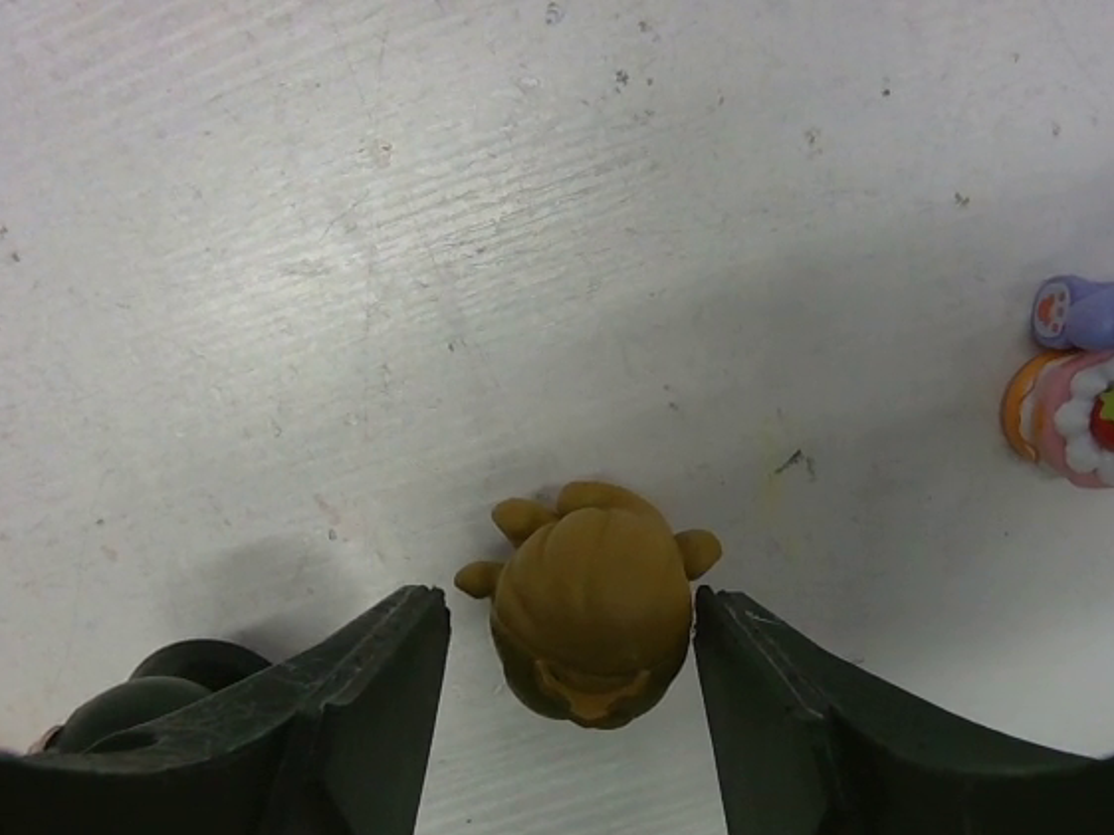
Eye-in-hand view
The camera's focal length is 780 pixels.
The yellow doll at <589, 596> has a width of 3.6 centimetres.
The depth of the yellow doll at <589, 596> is 13.2 centimetres.
